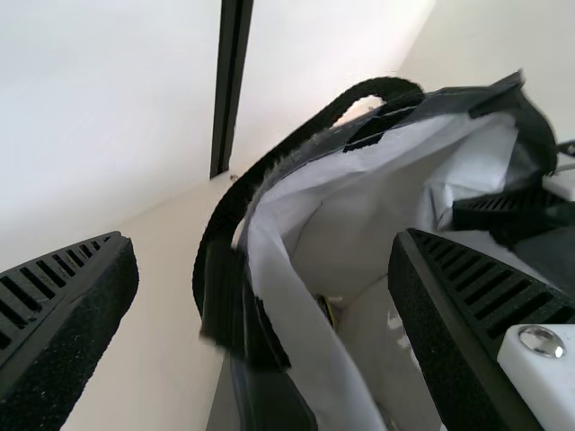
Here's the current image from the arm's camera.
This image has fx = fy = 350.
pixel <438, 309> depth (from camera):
8.2 cm
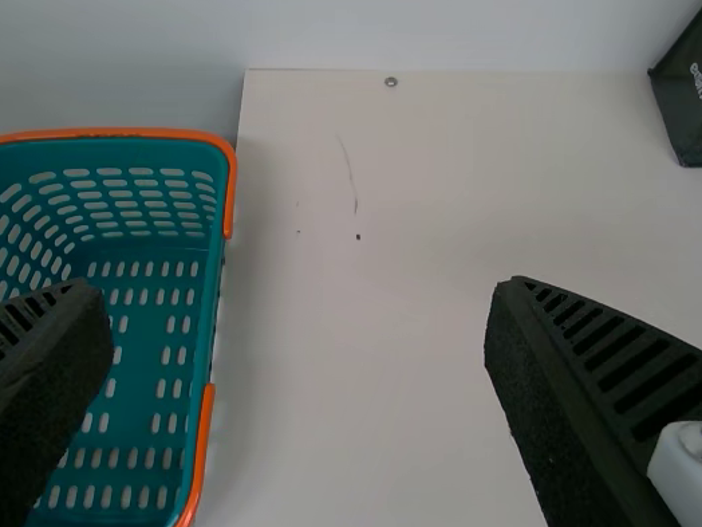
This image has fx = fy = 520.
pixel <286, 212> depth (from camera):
52.2 cm
